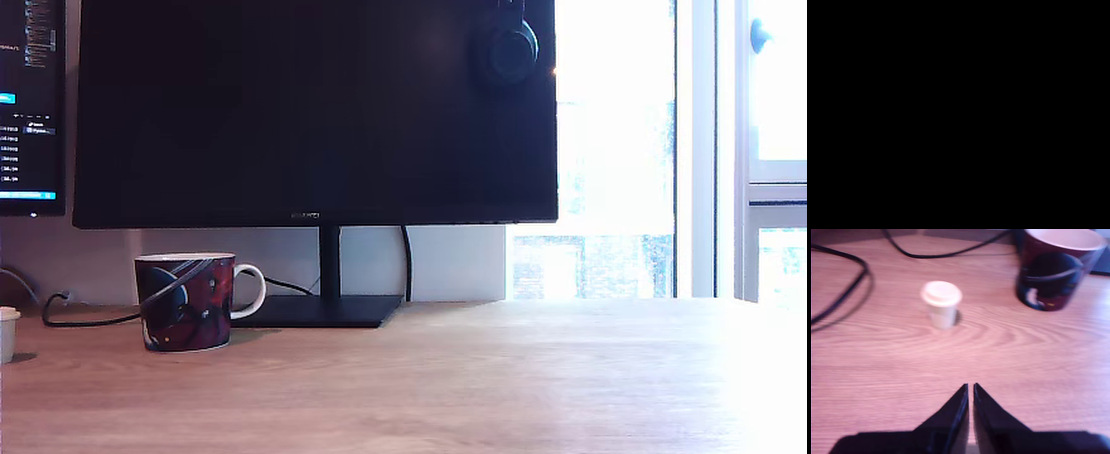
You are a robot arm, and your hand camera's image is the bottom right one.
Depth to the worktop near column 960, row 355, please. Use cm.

Approximately 20.6 centimeters.

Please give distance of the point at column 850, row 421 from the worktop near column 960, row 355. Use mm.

Best guess: 104 millimeters.

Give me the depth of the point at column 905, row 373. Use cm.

About 18.7 centimeters.

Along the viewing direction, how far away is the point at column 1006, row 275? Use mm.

It's roughly 325 millimeters from the lens.

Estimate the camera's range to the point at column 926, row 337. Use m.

Estimated at 0.219 meters.

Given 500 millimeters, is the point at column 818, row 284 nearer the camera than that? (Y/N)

Y

